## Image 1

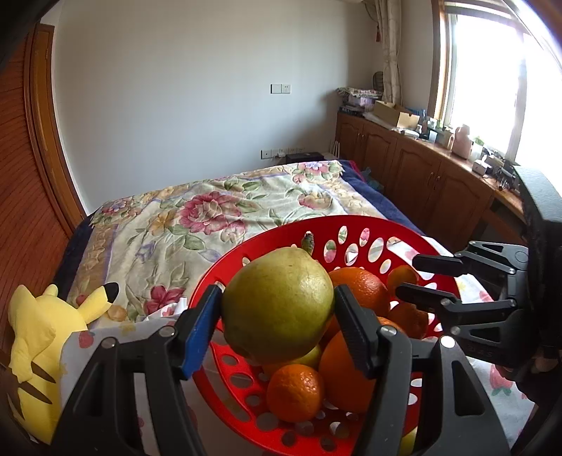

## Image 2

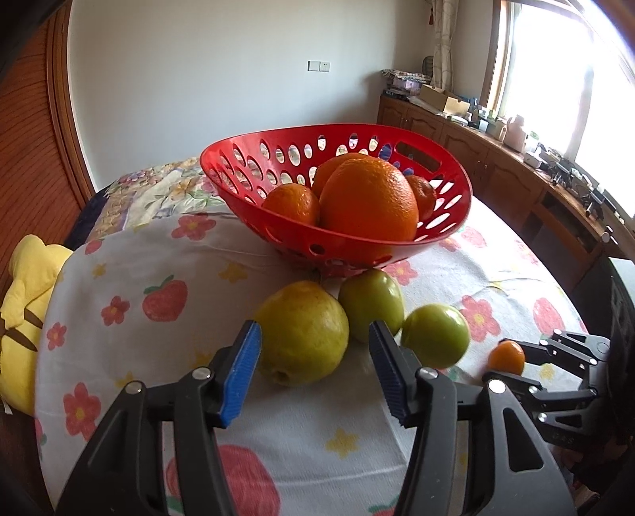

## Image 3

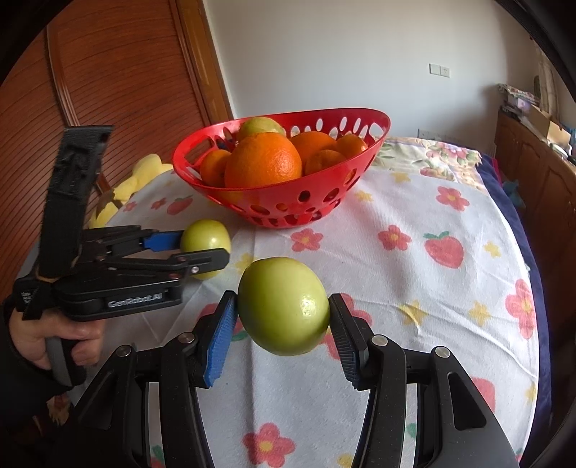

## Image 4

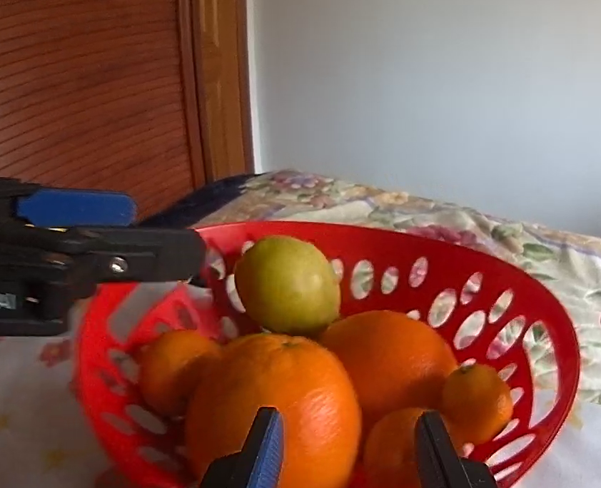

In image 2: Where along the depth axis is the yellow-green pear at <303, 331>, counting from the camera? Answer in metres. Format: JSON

{"answer_m": 0.126}

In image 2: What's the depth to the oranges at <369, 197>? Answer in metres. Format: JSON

{"answer_m": 0.155}

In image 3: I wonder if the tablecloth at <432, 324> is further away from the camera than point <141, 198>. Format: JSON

{"answer": false}

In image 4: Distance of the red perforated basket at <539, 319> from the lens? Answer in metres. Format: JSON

{"answer_m": 0.204}

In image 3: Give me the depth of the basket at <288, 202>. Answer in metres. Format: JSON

{"answer_m": 0.174}

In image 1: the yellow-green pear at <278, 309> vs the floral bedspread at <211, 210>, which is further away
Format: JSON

{"answer": "floral bedspread"}

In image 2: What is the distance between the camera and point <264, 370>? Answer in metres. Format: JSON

{"answer_m": 0.128}

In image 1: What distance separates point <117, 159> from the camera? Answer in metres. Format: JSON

{"answer_m": 1.356}

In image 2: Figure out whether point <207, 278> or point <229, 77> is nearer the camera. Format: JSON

{"answer": "point <207, 278>"}

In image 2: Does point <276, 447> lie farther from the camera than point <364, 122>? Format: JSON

{"answer": false}

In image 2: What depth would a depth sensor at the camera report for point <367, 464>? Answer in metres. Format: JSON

{"answer_m": 0.116}

